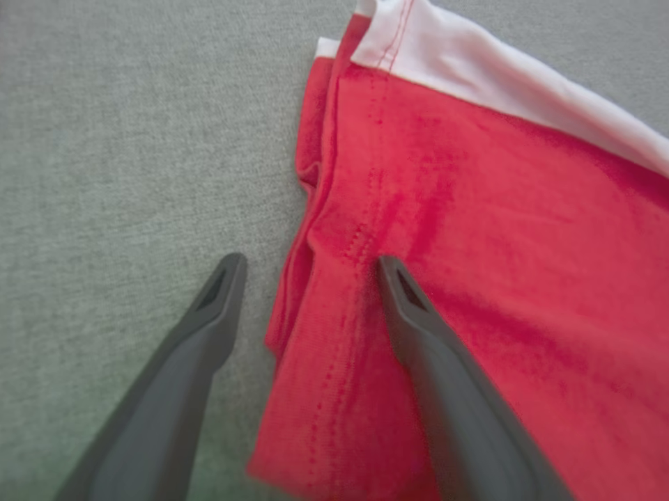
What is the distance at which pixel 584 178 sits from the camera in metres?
0.135

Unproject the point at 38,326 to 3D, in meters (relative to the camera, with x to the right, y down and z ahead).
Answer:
(-0.075, 0.020, 0.082)

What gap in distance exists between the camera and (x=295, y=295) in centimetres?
9.6

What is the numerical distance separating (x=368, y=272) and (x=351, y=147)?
4.2 cm

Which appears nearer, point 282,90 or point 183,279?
point 183,279

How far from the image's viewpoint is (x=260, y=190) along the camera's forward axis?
0.351 ft

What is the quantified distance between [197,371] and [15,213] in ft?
0.245

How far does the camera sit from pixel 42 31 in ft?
0.369

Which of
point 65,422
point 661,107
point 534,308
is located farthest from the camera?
point 661,107

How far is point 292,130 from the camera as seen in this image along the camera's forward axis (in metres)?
0.117

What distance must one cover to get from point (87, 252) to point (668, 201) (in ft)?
0.693

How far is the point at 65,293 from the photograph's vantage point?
86mm

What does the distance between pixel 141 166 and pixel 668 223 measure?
7.73 inches

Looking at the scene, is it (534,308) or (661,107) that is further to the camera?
(661,107)

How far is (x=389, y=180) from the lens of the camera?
0.114 metres

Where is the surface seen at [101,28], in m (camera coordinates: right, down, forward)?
(-0.087, -0.084, 0.118)

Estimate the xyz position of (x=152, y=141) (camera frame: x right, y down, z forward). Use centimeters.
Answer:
(-5.8, -3.5, 10.5)

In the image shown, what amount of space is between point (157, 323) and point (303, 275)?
0.041 m

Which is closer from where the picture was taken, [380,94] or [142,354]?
[142,354]

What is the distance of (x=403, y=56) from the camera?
4.74 inches

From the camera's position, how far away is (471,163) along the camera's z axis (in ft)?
0.407

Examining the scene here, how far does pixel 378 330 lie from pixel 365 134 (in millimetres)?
66

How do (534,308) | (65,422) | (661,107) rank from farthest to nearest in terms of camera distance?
1. (661,107)
2. (534,308)
3. (65,422)
